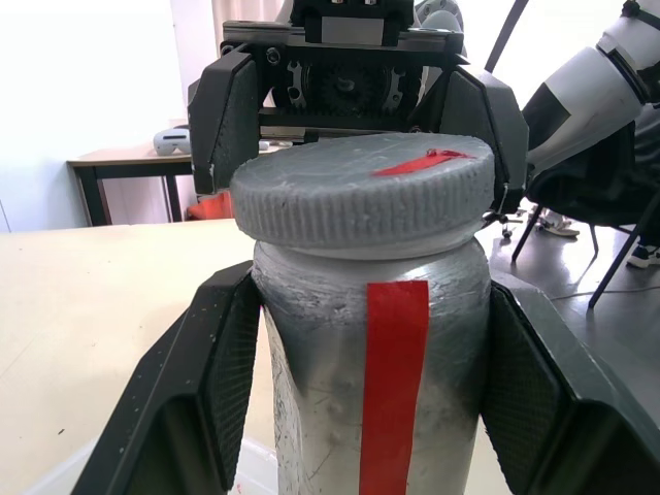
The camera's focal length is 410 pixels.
### Camera-to-jar at (370, 414) range?
A. 0.07 m
B. 0.16 m
C. 0.35 m
D. 0.76 m
A. 0.07 m

### Need depth of pixel (473, 368) from the camera.
A. 0.04 m
B. 0.08 m
C. 0.02 m
D. 0.14 m
B. 0.08 m

### What is the depth value of pixel (423, 149)?
A. 0.05 m
B. 0.08 m
B. 0.08 m

### Under 0.1 m from the camera, pixel (171, 337)?
A. Yes
B. No
A. Yes

### In terms of depth, which comes first from the camera: pixel (343, 387) or pixel (271, 61)?
A. pixel (343, 387)
B. pixel (271, 61)
A. pixel (343, 387)

